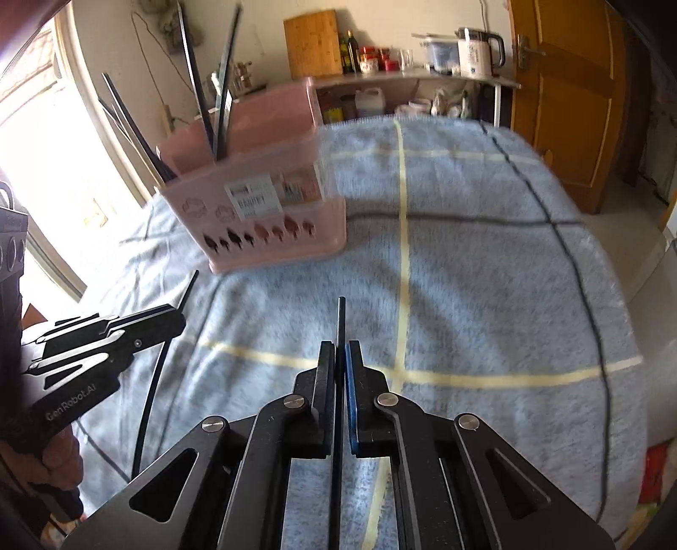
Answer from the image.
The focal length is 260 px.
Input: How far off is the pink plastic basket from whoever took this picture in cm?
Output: 18.3 centimetres
